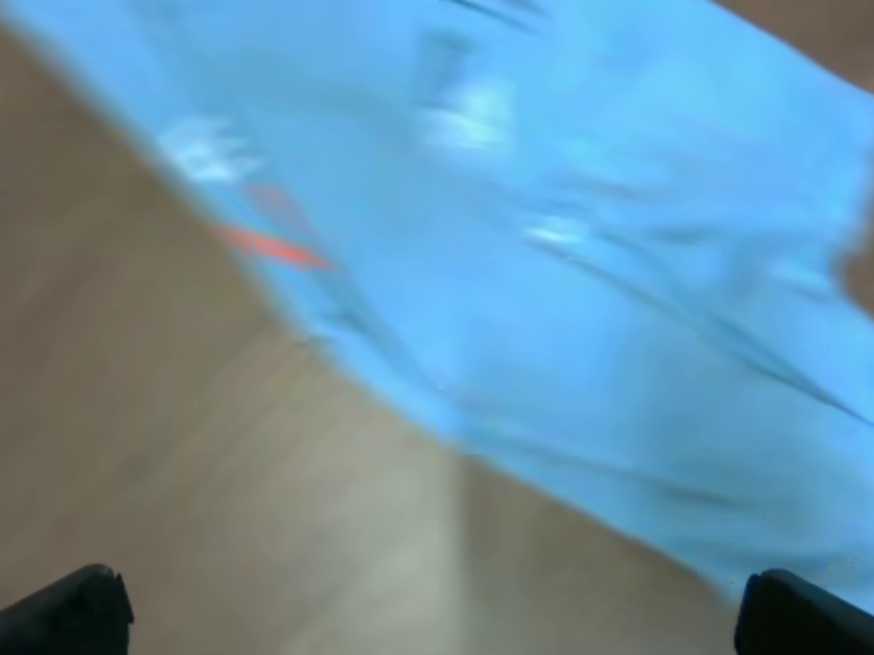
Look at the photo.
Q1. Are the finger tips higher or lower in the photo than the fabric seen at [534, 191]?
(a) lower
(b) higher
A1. a

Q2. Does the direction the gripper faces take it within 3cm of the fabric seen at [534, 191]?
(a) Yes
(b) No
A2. b

